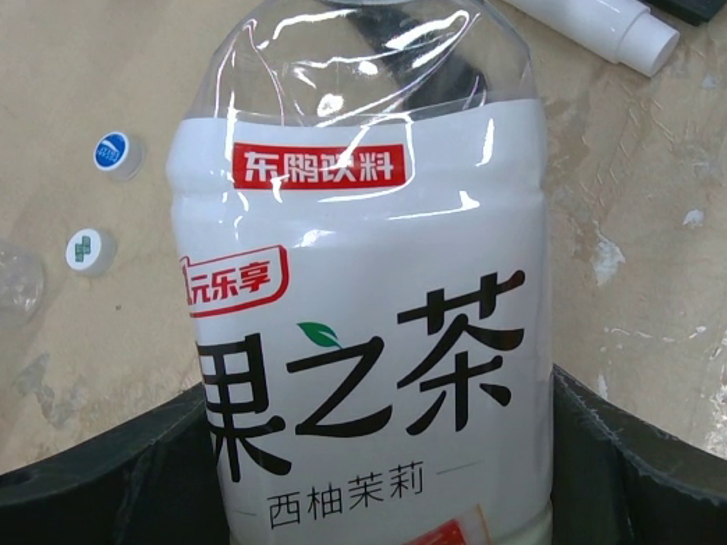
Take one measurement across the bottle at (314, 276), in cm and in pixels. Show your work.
Actual size ≈ 6.0 cm
Opposite edges: (185, 280), (547, 271)
Apparent size = √((547 − 185)² + (280 − 271)²) = 362 px
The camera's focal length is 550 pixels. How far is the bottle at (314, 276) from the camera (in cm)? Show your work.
Depth = focal length × actual size / apparent size = 550 × 6.0 / 362 = 9.1 cm
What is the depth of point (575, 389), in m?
0.116
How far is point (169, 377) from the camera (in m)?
0.327
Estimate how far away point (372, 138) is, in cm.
8.4
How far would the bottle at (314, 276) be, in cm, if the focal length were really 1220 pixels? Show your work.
Depth = focal length × actual size / apparent size = 1220 × 6.0 / 362 = 20.2 cm
